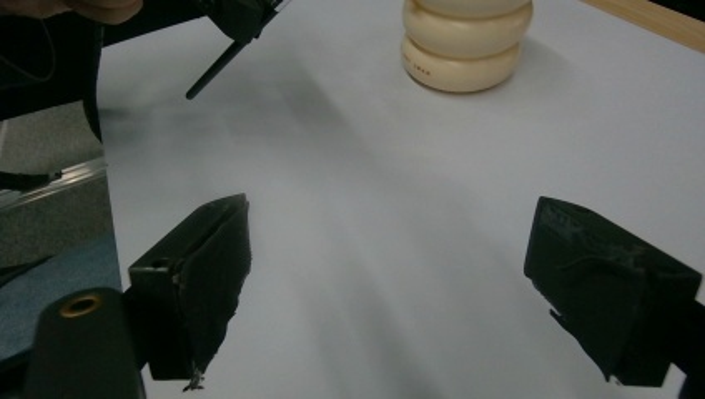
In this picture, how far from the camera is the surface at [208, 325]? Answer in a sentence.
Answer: The scene depth at the surface at [208, 325] is 2.8 in.
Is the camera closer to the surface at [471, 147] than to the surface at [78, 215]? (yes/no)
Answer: yes
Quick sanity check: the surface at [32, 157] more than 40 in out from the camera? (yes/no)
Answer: yes
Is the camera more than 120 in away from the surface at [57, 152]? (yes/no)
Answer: no
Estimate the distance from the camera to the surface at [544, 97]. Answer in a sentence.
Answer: From the lens, the surface at [544, 97] is about 11.9 in away.
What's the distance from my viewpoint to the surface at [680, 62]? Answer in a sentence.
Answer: From the viewpoint of this photo, the surface at [680, 62] is 12.4 in away.
